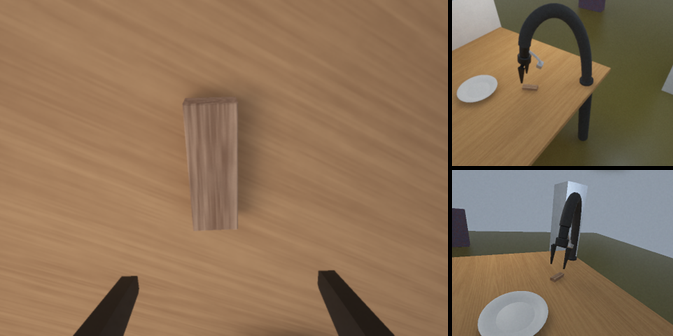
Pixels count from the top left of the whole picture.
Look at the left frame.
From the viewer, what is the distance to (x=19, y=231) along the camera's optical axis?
22.1 centimetres

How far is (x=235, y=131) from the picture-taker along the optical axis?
17.1 cm

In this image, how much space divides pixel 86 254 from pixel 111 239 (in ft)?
0.10

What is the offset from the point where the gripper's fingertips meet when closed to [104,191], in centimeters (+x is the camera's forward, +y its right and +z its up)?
(8.0, -9.5, 3.5)

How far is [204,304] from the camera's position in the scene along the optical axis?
0.27m

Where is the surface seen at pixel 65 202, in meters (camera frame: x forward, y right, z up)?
(0.211, -0.125, -0.027)

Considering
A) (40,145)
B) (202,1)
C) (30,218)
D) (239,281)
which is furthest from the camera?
(239,281)

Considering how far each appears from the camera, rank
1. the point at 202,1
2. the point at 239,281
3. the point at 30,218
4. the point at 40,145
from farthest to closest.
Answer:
the point at 239,281
the point at 30,218
the point at 40,145
the point at 202,1

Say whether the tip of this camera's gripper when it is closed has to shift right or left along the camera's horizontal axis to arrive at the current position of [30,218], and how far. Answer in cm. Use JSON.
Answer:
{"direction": "left", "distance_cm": 15.8}

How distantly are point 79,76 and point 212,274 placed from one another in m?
0.19

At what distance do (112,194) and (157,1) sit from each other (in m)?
0.14

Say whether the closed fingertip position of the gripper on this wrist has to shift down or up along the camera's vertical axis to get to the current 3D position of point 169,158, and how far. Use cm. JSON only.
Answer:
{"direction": "up", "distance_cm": 6.0}

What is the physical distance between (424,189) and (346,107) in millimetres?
104

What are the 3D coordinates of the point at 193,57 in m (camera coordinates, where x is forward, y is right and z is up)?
(0.170, -0.019, 0.070)

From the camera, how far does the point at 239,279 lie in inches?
10.05

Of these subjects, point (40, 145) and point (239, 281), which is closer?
point (40, 145)

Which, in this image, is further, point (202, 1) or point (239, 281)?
point (239, 281)

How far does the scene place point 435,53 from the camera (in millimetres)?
176

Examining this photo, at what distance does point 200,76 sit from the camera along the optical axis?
0.577 feet

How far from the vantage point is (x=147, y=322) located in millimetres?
276

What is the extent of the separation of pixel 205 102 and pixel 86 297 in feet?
0.73

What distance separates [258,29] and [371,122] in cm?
10.5

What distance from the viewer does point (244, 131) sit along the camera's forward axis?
193 millimetres

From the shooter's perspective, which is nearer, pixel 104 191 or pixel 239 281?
pixel 104 191

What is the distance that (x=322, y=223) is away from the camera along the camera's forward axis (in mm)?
231

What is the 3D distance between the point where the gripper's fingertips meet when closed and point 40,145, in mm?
162

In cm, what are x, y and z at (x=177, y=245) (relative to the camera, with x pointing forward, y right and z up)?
(23.4, -4.1, -6.8)
